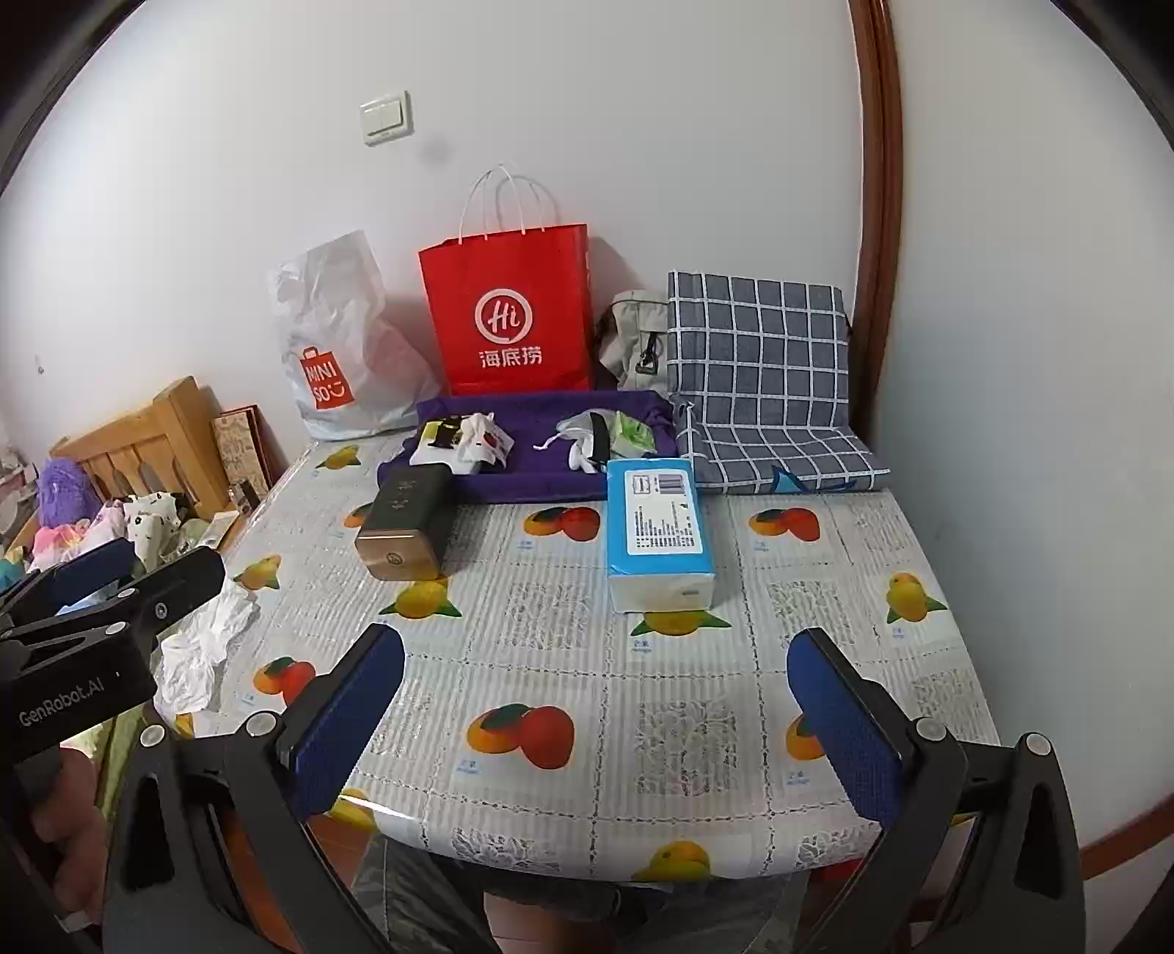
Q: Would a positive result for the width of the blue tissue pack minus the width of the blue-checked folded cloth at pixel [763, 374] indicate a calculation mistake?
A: Yes
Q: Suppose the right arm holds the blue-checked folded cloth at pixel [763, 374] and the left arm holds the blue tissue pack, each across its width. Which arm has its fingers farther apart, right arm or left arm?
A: Right arm
